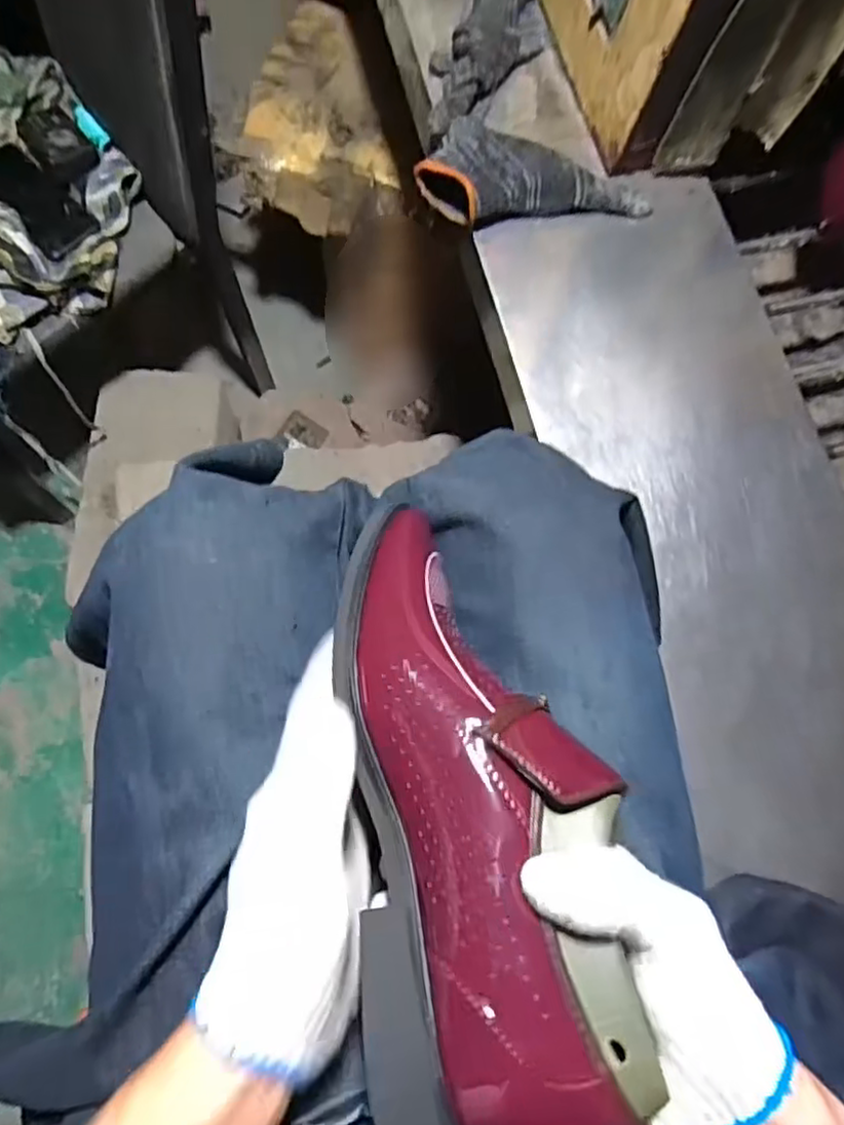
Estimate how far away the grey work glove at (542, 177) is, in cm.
54.5
